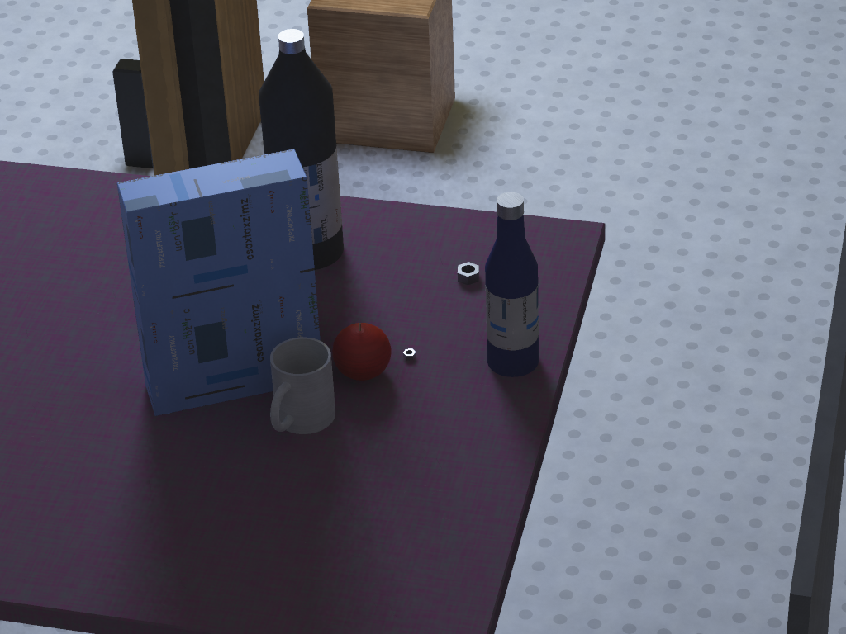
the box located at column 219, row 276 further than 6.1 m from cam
no
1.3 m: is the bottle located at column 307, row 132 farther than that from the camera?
yes
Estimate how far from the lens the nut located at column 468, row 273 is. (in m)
2.89
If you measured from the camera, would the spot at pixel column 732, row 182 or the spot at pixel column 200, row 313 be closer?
spot at pixel column 200, row 313
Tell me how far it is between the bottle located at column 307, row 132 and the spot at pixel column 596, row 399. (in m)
1.27
